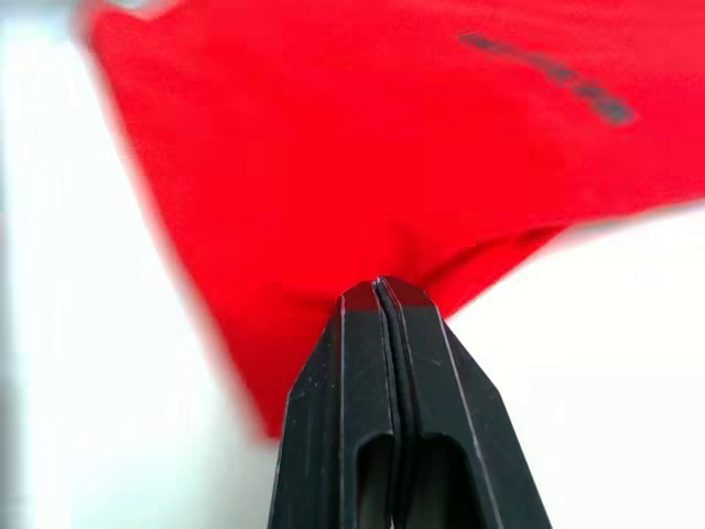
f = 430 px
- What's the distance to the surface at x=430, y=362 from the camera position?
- 63 millimeters or so.
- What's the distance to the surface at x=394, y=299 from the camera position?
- 76 millimeters or so.
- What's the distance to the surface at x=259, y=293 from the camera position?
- 104 millimeters or so.
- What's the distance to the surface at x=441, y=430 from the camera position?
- 54 millimeters or so.
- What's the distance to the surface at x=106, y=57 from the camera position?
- 183 millimeters or so.
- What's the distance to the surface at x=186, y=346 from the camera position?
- 109 millimeters or so.
